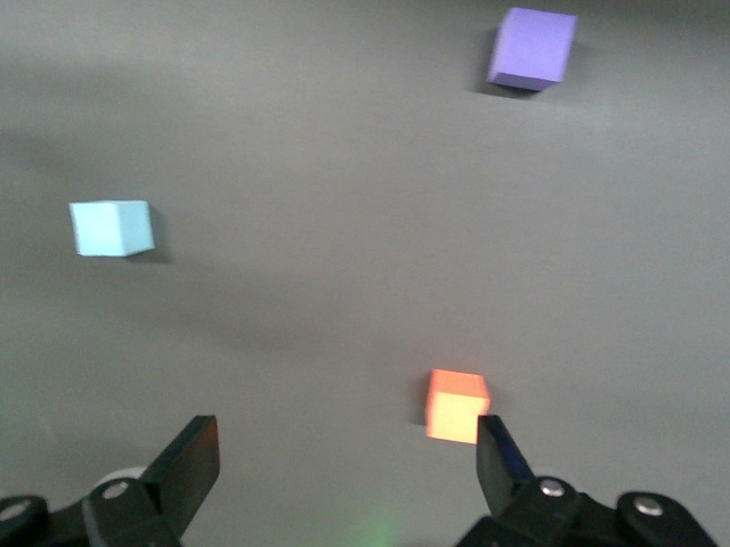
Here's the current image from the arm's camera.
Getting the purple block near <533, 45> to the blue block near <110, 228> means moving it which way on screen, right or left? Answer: Left.
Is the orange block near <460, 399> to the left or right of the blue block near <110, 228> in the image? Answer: Right.
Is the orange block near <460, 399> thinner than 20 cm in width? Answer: Yes.
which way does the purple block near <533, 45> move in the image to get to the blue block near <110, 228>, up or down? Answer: Down.
